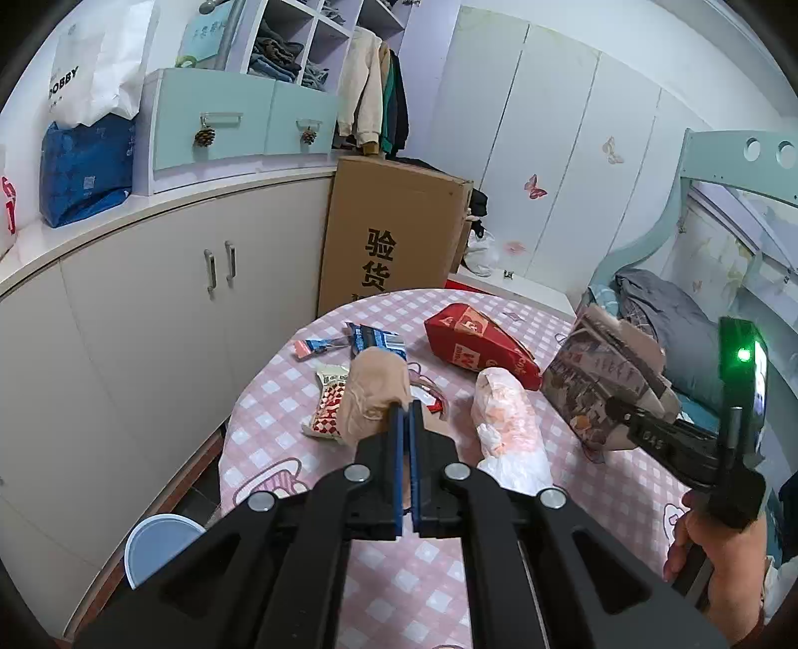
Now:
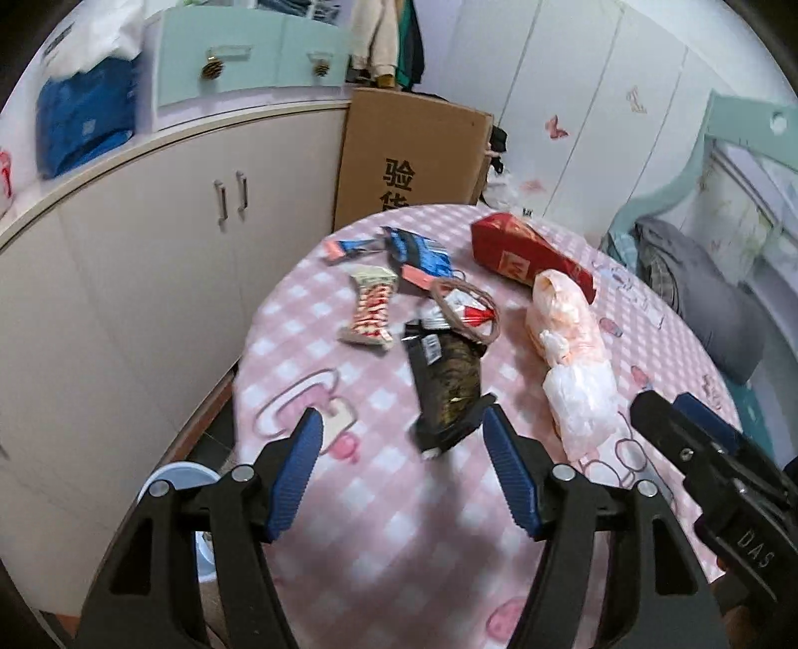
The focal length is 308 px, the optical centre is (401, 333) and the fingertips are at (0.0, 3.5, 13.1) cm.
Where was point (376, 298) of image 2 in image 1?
[335, 398]
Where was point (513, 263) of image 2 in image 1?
[466, 354]
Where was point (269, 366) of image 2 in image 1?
[245, 453]
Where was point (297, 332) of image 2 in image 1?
[269, 424]
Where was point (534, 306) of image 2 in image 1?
[476, 400]
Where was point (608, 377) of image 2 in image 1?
[540, 464]
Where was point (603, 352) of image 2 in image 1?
[537, 442]
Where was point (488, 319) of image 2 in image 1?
[436, 411]
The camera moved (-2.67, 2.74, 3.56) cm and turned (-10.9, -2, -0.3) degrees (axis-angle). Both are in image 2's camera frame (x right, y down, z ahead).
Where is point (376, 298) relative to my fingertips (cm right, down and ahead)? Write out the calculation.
In image 1: (335, 398)
Lens distortion: small
Without the rotation = (335, 398) rotated by (10.9, 2, 0.3) degrees = (347, 338)
Parallax in y = 338 − 298 = 40 px
Pixels from centre = 338 − 333 = 5 px
Depth = (focal length × move down − pixels from centre × move ahead) / parallax = (308 × 2.74 − 5 × 3.56) / 40 = (843.92 − 17.8) / 40 = 826.12 / 40 = 20.7 cm
Right of the camera = (x − centre x) × depth / focal length = (376 − 401) × 20.7 / 308 = -1.7 cm
Down from the camera = (y − centre y) × depth / focal length = (298 − 333) × 20.7 / 308 = -2.4 cm
From the fingertips = (right, down, depth) − fingertips = (-1.7, -2.4, 20.7) − (0.0, 3.5, 13.1) = (-1.7, -5.9, 7.6) cm
If I closed now, would that point be between the fingertips? no
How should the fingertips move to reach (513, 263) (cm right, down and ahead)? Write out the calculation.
In image 1: (466, 354)
Lens distortion: too large to triangulate
Depth ≈ 25.3 cm
Right of the camera ≈ 9.9 cm
Down from the camera ≈ -6.2 cm
From the fingertips = (right, down, depth) − fingertips = (9.9, -6.2, 25.3) − (0.0, 3.5, 13.1) = (9.9, -9.7, 12.2) cm
If I closed now, would that point be between the fingertips? no
